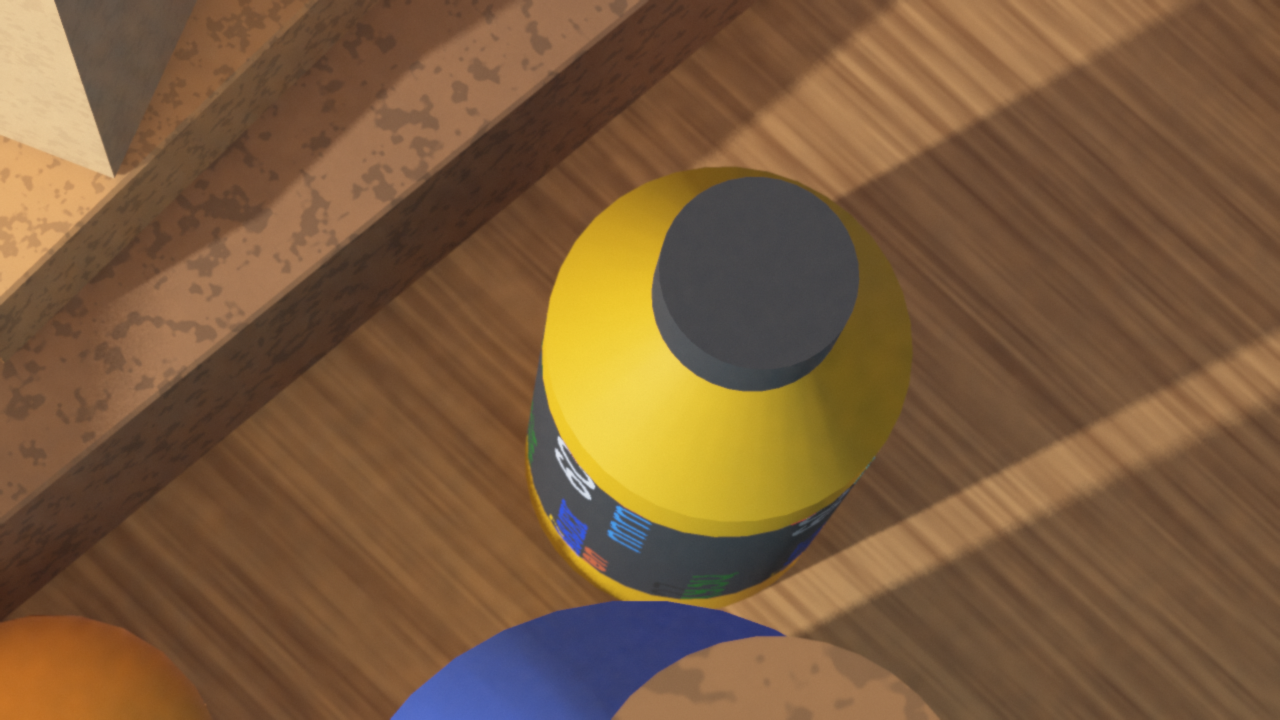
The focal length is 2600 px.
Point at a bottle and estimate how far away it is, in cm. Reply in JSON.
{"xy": [711, 384], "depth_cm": 39.6}
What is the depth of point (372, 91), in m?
0.46
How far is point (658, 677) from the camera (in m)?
0.19
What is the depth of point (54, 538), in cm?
46.5
